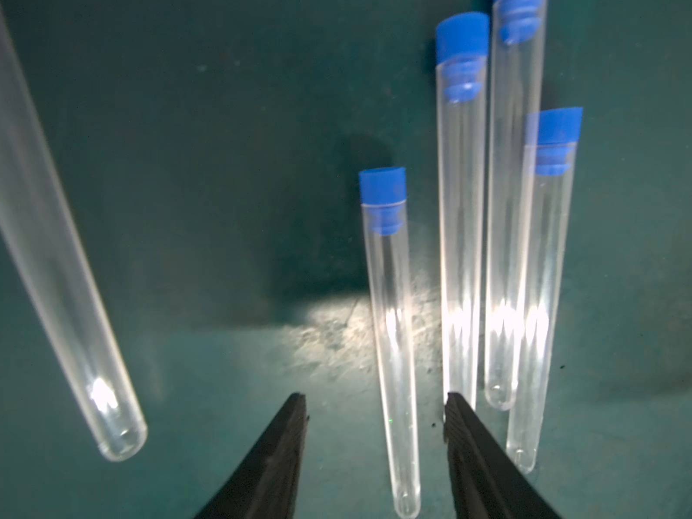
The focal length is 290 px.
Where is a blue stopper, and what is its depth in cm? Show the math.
Location: (383, 197)
Opposite edges: (381, 167), (385, 235)
Span in the image = sqrt((385 - 381)**2 + (235 - 167)**2) = 68 px
Actual span ~ 2.3 cm
Distance = focal length * actual span / span in the image = 290 * 2.3 / 68 = 9.8 cm
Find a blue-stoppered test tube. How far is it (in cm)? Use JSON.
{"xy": [516, 55], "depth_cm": 9.6}
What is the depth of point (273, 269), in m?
0.106
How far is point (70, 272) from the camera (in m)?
0.096
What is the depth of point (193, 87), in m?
0.087
